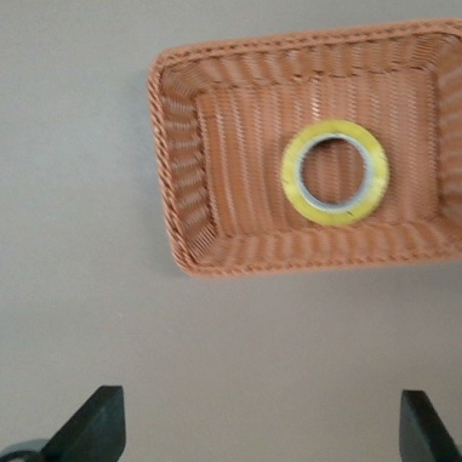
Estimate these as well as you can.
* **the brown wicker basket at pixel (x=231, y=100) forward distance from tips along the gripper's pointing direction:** 0.39m
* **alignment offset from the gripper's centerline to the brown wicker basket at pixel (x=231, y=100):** left: 0.06m and up: 0.19m
